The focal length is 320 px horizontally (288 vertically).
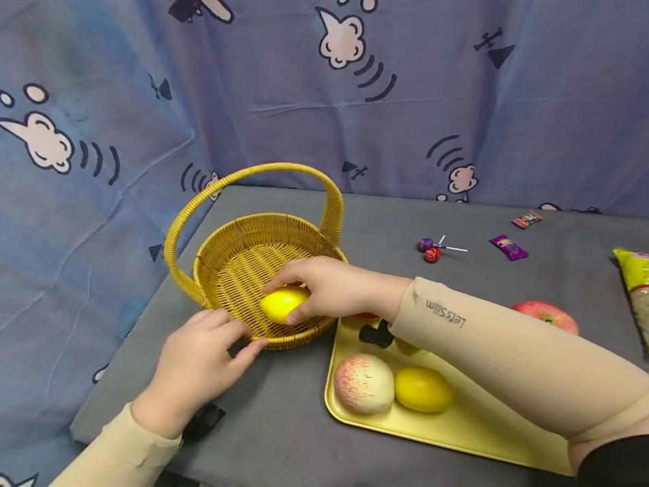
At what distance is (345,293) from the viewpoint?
362mm

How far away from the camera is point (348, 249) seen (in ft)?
2.09

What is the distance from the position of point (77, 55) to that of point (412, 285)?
1.631 feet

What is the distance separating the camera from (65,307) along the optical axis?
39.2cm

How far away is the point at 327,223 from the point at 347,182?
0.727 ft

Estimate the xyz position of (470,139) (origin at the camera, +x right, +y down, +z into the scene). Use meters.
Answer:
(0.260, -0.206, 0.606)

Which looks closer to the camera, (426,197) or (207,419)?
(207,419)

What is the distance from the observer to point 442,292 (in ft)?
1.13

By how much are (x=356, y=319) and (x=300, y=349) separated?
101mm

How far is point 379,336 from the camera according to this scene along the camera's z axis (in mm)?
404

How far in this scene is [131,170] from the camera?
19.57 inches

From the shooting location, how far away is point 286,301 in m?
0.44

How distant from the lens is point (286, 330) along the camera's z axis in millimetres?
511

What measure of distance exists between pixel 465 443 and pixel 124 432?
0.39 m

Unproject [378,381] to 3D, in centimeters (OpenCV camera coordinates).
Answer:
(6.3, 18.2, 39.2)

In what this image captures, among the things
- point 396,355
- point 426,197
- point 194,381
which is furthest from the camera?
point 426,197

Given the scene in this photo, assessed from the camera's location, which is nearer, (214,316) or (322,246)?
(214,316)

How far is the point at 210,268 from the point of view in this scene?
563 mm

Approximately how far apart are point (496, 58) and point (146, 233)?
621mm

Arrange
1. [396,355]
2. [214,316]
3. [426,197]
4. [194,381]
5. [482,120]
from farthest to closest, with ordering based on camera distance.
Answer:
[426,197] > [482,120] > [396,355] > [214,316] > [194,381]

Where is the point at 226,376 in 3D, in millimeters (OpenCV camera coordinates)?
(-111, 168, 358)

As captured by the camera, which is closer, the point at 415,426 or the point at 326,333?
the point at 415,426

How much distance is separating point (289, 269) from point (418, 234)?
1.129 feet
